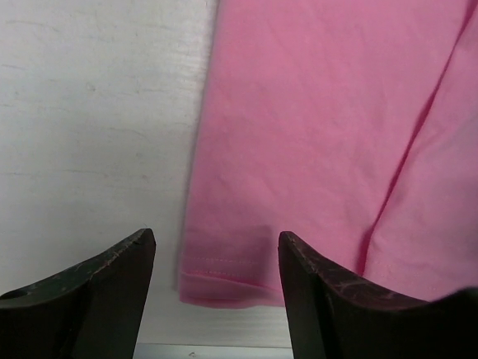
Input: 4 cm forward along the gripper axis — would that still leave it short of the pink cloth at x=323, y=87? Return a boolean.
Output: True
Input: Lateral shift needed to align the end effector with the pink cloth at x=323, y=87, in centimeters?
Output: Right: 5.2 cm.
